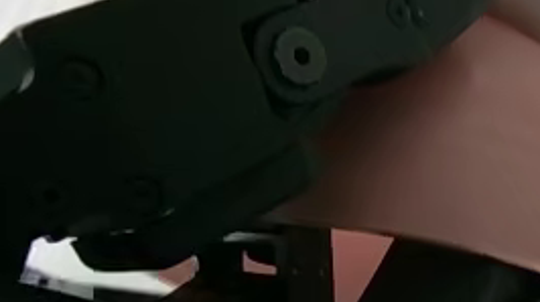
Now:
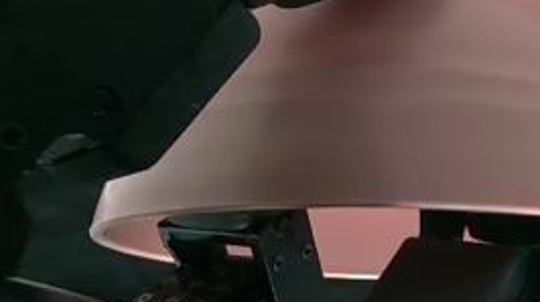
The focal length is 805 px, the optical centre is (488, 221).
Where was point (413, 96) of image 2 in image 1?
moved
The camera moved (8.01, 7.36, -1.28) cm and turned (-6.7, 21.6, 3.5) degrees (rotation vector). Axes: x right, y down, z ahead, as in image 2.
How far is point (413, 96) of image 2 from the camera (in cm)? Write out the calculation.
Same point in image 1: it moved, so can't triangulate
Estimated depth ~ 11.3 cm
